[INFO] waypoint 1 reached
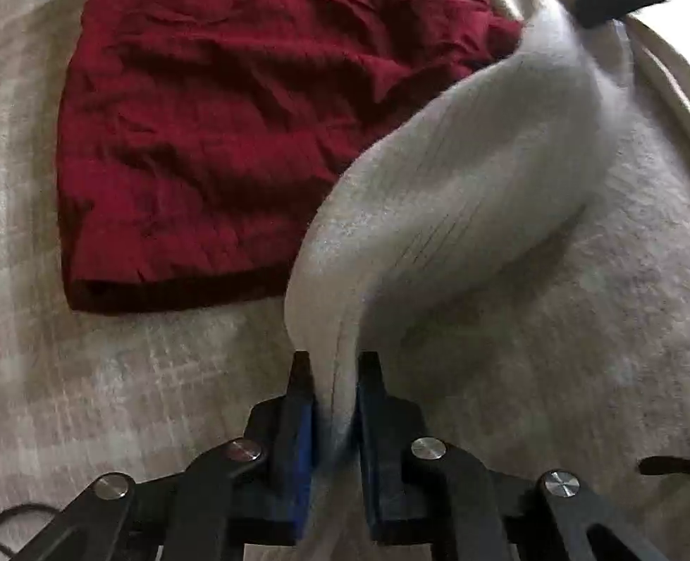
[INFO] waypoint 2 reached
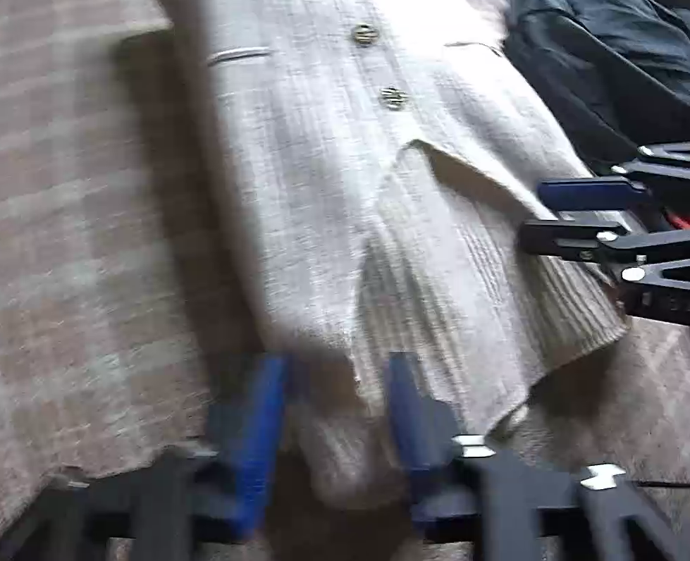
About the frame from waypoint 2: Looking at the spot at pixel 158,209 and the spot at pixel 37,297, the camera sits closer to the spot at pixel 37,297.
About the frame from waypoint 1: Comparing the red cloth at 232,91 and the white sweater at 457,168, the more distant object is the red cloth.
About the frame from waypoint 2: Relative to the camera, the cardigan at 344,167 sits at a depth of 148 mm.
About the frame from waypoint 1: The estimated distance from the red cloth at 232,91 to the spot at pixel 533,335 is 176 mm.
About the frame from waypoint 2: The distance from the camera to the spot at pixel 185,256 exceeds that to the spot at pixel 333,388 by 33 mm.
